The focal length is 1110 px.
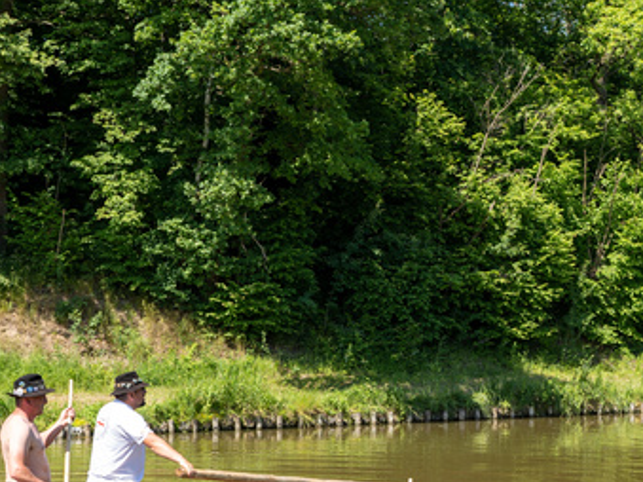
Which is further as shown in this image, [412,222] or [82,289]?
[412,222]

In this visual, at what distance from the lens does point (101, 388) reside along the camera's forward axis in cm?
2357

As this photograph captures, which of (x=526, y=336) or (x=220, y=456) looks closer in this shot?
(x=220, y=456)

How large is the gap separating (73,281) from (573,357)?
14.4 meters

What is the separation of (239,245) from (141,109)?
12.9ft

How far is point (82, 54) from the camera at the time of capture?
1085 inches

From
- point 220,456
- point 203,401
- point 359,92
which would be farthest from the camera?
point 359,92

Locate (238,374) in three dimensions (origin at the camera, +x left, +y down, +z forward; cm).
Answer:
(182, 295, 2428)

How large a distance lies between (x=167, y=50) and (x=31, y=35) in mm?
3167

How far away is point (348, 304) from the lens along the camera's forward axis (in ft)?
96.6

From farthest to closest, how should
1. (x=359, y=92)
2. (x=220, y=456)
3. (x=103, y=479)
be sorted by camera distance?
(x=359, y=92)
(x=220, y=456)
(x=103, y=479)

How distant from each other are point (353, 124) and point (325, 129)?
803 mm

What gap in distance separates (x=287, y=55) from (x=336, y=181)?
704cm

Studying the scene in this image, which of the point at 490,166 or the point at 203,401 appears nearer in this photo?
the point at 203,401

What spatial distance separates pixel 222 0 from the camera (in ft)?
83.3

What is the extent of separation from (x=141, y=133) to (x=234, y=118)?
289cm

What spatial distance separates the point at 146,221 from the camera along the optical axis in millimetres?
26573

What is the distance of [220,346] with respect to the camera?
26364 mm

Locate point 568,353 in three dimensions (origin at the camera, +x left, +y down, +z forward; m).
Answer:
(-7.20, 3.29, 31.83)

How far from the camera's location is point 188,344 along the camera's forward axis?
86.2 feet

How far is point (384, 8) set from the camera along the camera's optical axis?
26.4 metres

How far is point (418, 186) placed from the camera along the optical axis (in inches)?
1214

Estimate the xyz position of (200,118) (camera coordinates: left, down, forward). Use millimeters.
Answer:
(2846, -2855, 26756)
